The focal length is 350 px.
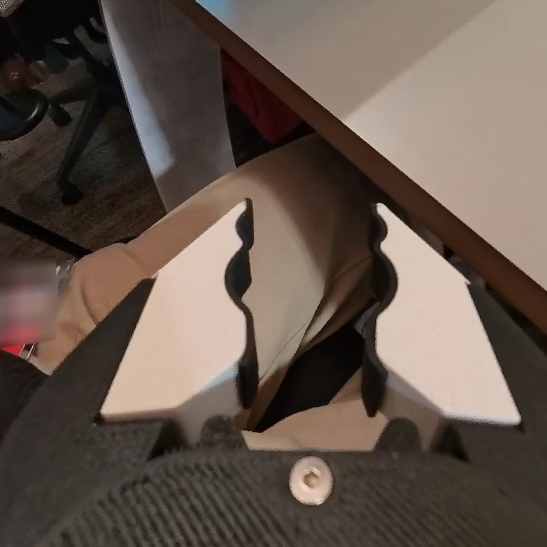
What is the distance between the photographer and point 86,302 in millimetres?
306

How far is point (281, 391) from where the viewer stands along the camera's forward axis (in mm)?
332

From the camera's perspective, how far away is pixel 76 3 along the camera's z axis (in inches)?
31.08

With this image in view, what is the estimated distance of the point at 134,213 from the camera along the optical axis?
1169 millimetres

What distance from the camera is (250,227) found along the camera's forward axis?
128 mm

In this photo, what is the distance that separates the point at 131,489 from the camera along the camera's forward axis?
0.06 meters
